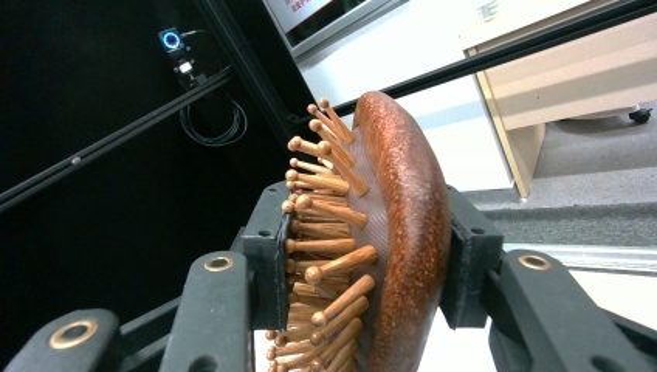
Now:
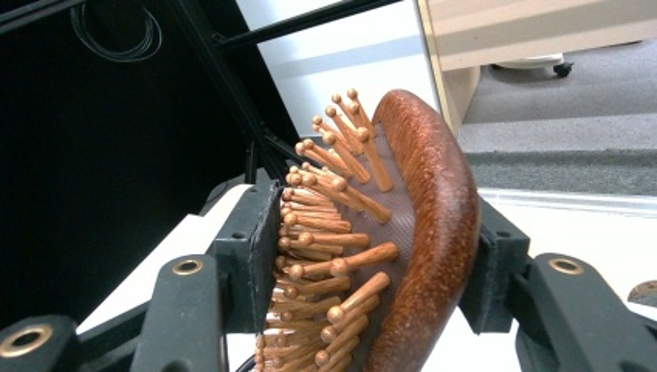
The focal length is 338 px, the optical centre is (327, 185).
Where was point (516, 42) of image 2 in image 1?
[583, 98]
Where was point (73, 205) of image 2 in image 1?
[173, 272]
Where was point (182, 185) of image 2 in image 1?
hidden
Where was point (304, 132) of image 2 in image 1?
hidden
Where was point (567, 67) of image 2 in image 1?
[645, 113]
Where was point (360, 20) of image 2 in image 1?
[420, 92]
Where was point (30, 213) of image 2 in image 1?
[141, 280]
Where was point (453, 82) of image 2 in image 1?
[518, 139]
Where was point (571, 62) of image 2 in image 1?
[648, 108]
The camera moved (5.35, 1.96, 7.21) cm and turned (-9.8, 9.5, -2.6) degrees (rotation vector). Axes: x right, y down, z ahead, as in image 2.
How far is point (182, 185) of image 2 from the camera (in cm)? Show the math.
Match in image 1: hidden, so can't triangulate
Depth ~ 143.4 cm
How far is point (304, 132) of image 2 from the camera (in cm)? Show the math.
Match in image 1: hidden, so can't triangulate
Depth ~ 180.0 cm
